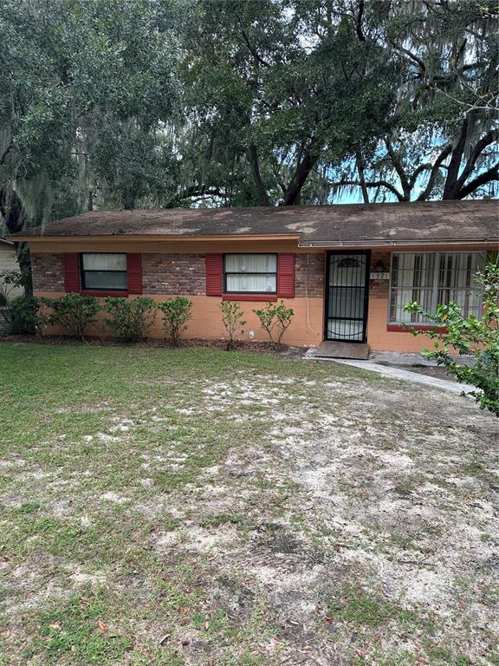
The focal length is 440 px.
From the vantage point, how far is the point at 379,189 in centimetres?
1669

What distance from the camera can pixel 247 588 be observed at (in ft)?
7.86

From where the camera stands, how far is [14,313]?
431 inches

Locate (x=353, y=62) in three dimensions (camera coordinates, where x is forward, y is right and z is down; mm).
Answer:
(12070, 2814, -7335)

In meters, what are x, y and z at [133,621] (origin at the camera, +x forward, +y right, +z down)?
(2.15, -0.56, 1.40)

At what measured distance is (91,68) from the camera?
6.68 meters

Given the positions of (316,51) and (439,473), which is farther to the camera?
(316,51)

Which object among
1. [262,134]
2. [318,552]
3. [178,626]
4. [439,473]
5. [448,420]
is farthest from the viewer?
[262,134]

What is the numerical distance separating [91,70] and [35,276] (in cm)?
593

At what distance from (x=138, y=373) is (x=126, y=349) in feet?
7.18

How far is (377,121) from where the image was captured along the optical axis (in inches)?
480

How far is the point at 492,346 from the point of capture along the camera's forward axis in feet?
12.1

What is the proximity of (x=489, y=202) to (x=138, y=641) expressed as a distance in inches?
449

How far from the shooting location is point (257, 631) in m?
2.10

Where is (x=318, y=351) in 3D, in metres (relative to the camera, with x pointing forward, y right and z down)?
(9.02, 1.40, 0.38)

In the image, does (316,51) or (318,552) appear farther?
(316,51)

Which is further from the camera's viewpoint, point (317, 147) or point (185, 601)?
point (317, 147)

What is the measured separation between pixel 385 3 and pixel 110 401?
12.3 m

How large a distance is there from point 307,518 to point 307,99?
12.1m

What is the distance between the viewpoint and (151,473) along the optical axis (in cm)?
365

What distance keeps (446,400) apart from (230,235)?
544 centimetres

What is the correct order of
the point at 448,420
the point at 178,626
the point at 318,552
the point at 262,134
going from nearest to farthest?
the point at 178,626 < the point at 318,552 < the point at 448,420 < the point at 262,134

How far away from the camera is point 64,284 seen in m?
11.0
